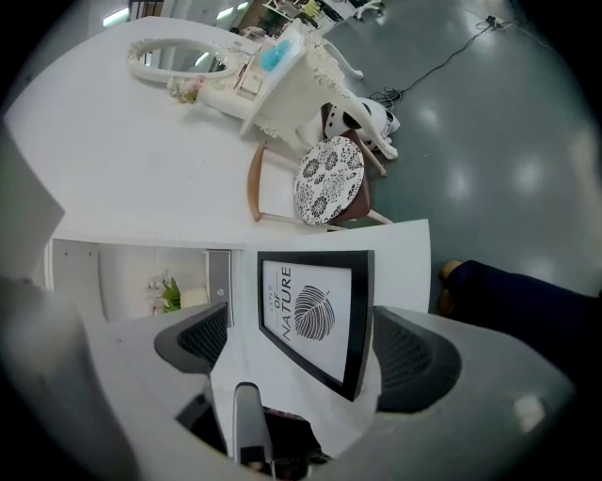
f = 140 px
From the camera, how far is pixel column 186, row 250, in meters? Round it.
0.44 m

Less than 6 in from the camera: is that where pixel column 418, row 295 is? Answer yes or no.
yes

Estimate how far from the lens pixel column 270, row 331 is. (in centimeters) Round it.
21 cm

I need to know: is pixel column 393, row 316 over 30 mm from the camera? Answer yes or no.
yes

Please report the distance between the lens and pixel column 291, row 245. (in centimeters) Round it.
20 cm

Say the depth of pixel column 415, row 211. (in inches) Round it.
24 in

